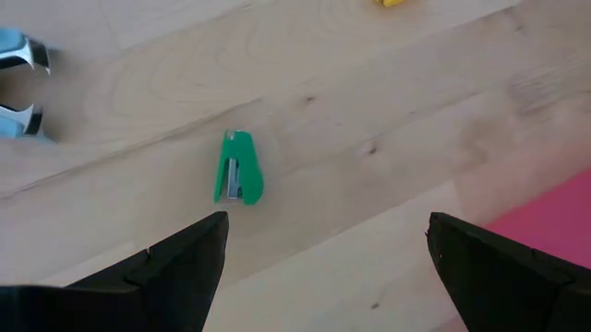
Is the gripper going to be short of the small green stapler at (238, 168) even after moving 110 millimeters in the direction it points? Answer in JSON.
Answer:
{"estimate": false}
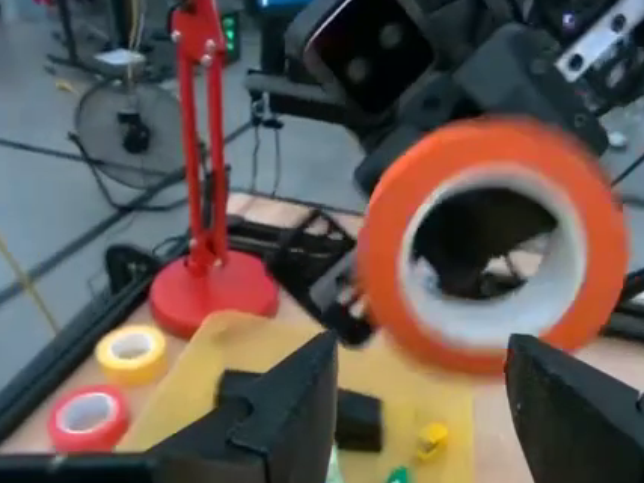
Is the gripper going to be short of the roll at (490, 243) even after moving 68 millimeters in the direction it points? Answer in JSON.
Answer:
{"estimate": false}
